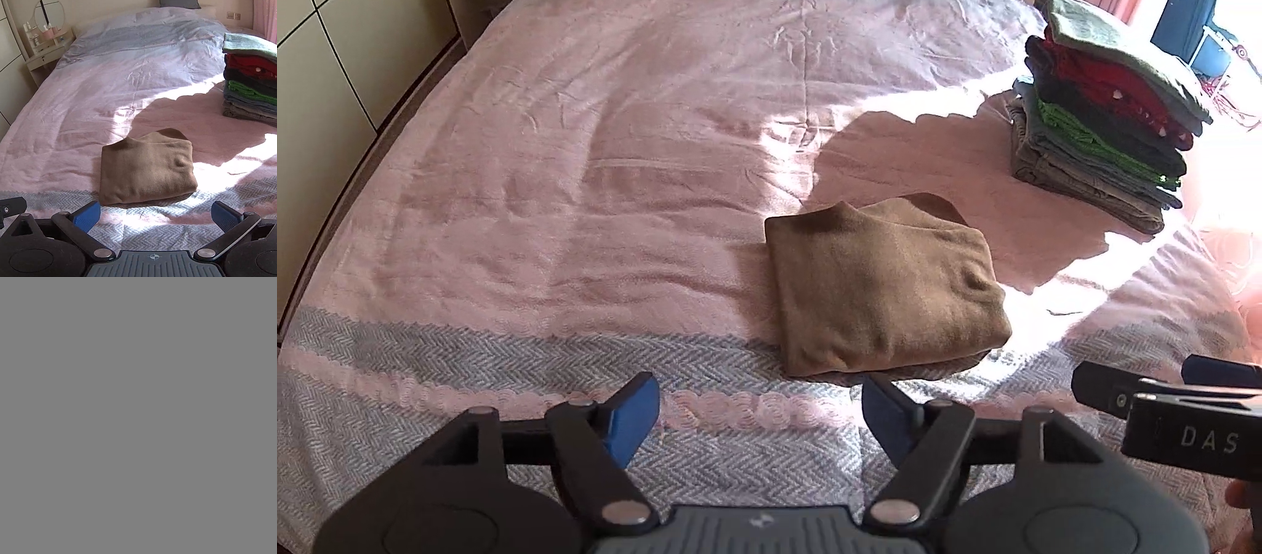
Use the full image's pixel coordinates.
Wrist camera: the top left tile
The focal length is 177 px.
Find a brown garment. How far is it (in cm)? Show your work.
Location: (146, 168)
Edge pixels: (100, 176), (192, 163)
Apparent span = √((192 − 100)² + (176 − 163)²) = 93 px
True span ≈ 23.8 cm
Distance = focal length × true span ÷ apparent span = 177 × 23.8 ÷ 93 = 45.3 cm
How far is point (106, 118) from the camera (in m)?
0.622
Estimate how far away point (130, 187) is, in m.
0.402
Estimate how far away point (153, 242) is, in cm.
33.2
